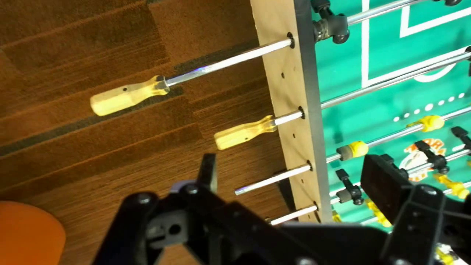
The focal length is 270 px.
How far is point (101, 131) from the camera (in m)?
1.343
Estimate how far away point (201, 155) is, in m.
1.546
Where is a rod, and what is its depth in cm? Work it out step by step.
Location: (273, 46)
Opposite edges: (166, 83), (292, 40)
Size in pixels = sqrt((292 - 166)^2 + (83 - 40)^2) = 133 px
Real size: about 23.4 cm
Distance = focal length * real size / size in pixels = 270 * 23.4 / 133 = 47.5 cm
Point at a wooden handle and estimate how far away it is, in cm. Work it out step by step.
Location: (118, 98)
Opposite edges: (91, 108), (166, 83)
Size in pixels = sqrt((166 - 91)^2 + (108 - 83)^2) = 79 px
Real size: about 12.2 cm
Distance = focal length * real size / size in pixels = 270 * 12.2 / 79 = 41.7 cm
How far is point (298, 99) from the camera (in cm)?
56.9
